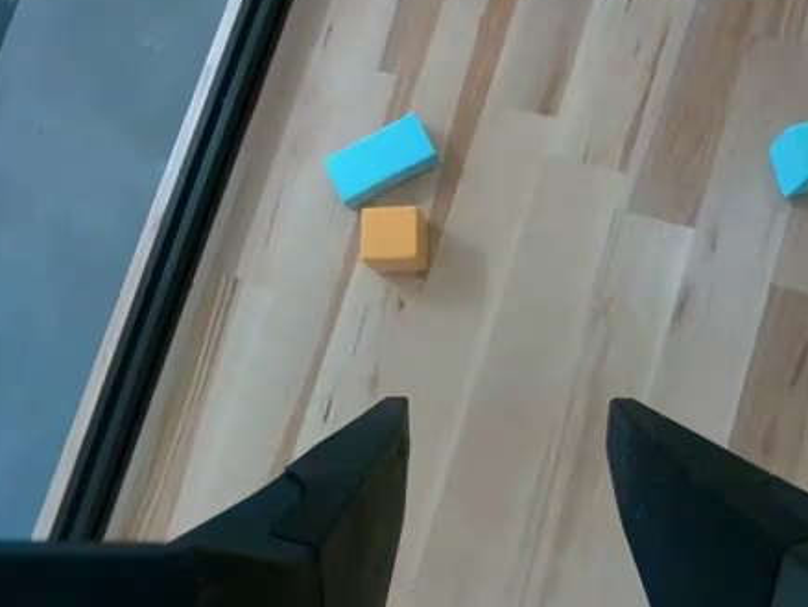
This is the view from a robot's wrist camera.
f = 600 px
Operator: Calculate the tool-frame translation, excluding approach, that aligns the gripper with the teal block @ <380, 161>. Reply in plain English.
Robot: Move the gripper 58 mm left and 26 mm up.
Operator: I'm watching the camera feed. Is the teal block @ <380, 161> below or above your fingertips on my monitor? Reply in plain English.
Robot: The teal block @ <380, 161> appears above the fingertips in the shot.
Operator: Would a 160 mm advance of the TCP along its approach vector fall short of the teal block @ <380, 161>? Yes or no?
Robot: yes
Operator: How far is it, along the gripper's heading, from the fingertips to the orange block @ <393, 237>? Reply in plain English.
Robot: Around 219 mm forward.
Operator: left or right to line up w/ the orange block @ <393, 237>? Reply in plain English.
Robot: Left, no doubt.
